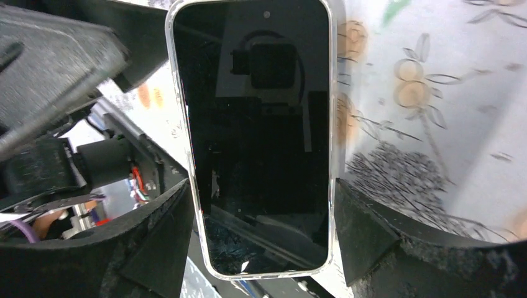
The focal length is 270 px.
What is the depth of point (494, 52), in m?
0.090
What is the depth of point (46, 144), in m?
0.309
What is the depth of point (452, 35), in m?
0.097
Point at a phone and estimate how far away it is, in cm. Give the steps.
Position in the image: (253, 52)
Opposite edges: (189, 139), (332, 139)
Apparent size = 332 − 189 = 143 px
Real size ≈ 7.0 cm
Depth = focal length × real size / apparent size = 270 × 7.0 / 143 = 13.2 cm
